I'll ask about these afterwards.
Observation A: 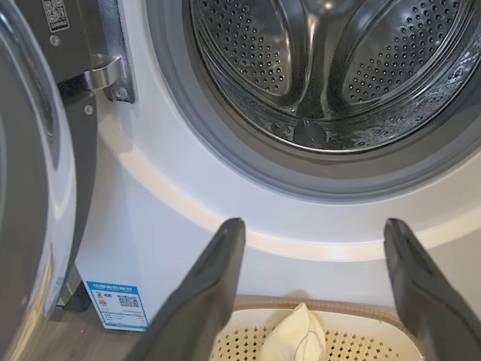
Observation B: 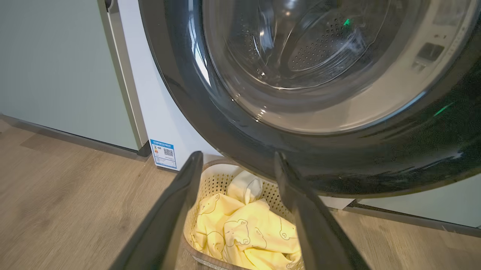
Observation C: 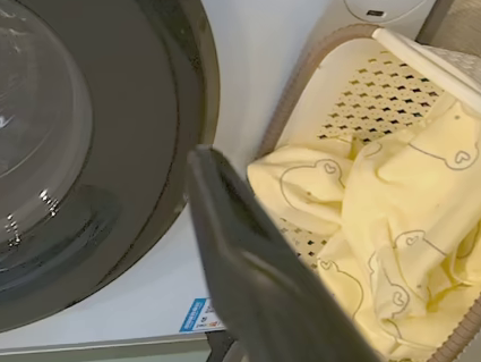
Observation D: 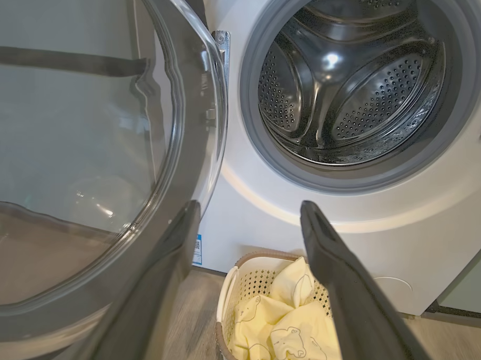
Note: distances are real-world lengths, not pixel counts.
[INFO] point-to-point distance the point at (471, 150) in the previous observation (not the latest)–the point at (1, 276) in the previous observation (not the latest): 16 inches
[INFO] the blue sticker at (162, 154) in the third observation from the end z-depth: 21 inches
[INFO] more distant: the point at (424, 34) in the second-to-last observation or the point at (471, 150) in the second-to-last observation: The point at (424, 34) in the second-to-last observation
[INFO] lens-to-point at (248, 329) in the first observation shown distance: 18 inches
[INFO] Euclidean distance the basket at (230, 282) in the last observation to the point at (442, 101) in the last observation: 18 inches
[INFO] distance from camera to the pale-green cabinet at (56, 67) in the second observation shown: 15 inches
